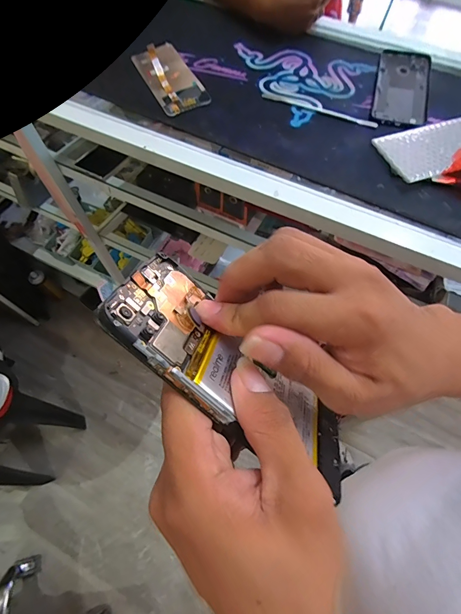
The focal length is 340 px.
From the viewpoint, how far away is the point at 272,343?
6.42 inches

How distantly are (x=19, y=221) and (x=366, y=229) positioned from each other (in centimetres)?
132.0

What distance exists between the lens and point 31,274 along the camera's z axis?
51.53 inches

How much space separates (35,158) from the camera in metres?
0.665

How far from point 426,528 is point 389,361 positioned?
15.6 cm

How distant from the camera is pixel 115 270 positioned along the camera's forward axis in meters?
1.054

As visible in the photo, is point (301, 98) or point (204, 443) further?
point (301, 98)

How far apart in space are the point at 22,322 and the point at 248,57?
1.395 meters

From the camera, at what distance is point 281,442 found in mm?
150

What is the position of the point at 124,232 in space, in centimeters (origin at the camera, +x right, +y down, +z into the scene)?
(-37.6, -26.6, 122.1)

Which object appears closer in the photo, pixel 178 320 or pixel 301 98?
pixel 178 320

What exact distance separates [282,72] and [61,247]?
943mm

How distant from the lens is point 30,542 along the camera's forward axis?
3.794ft

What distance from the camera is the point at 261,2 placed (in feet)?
1.654

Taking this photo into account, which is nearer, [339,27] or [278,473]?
[278,473]

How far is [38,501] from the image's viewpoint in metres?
1.212

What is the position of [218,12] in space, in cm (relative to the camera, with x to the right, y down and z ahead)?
(-2.1, -50.8, 59.4)

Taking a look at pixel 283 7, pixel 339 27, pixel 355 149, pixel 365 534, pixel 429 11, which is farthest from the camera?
pixel 429 11

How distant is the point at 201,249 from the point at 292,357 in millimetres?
770

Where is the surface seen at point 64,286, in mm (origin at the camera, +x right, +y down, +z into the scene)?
(-703, -86, 1459)

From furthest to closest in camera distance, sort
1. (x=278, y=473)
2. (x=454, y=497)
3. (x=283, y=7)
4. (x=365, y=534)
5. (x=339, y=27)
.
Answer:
(x=339, y=27), (x=283, y=7), (x=365, y=534), (x=454, y=497), (x=278, y=473)

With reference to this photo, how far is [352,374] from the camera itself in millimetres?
177

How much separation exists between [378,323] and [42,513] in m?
1.443
